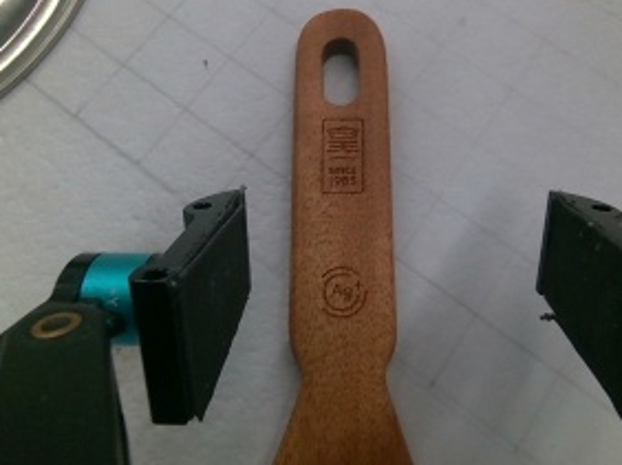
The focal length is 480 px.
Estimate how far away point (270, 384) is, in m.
0.12
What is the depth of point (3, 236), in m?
0.12
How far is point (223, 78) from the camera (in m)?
0.14
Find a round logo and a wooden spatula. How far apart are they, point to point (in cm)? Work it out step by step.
Round logo: at (342, 292), depth ≈ 11.4 cm
Wooden spatula: at (342, 428), depth ≈ 10.7 cm
Difference across the image ≈ 2.9 cm
Depth difference = 11.4 − 10.7 = 0.7 cm
Straight-line distance = √(difference across the image² + depth difference²) = √(2.9² + 0.7²) = 3.0 cm
